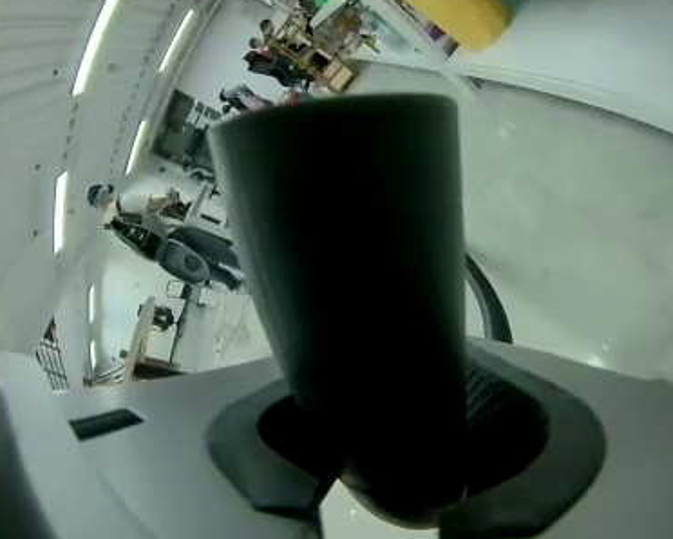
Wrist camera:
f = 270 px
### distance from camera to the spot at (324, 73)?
2.59 meters.

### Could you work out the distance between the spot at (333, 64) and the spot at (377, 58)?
1.50 meters.

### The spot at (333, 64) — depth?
2.51 meters.

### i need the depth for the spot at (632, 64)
0.21 meters.

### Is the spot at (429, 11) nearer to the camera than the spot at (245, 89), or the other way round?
The spot at (429, 11).

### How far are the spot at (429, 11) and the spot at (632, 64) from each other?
0.54 meters.

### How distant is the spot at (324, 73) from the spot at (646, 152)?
3.11 meters.

